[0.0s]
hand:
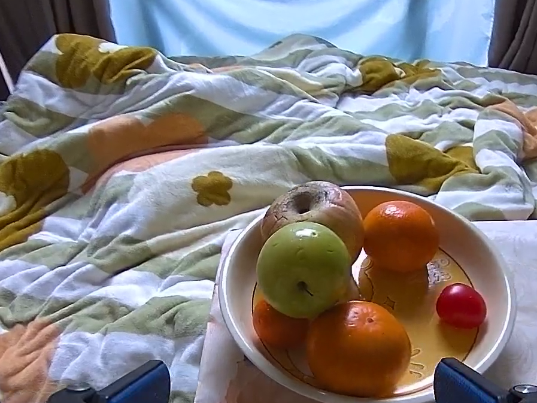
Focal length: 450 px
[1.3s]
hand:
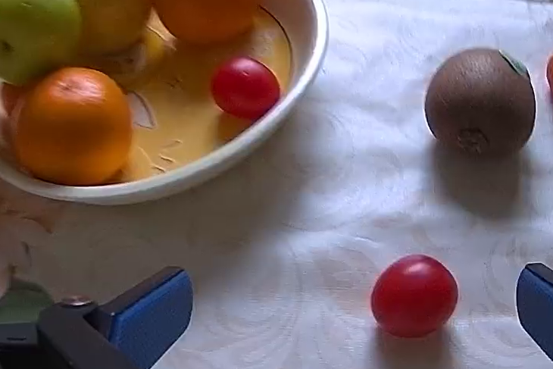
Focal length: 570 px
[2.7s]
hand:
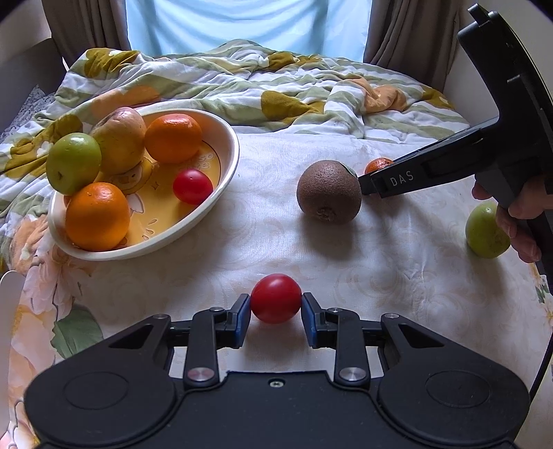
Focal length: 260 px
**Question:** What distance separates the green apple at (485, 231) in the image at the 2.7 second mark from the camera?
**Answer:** 17.3 centimetres.

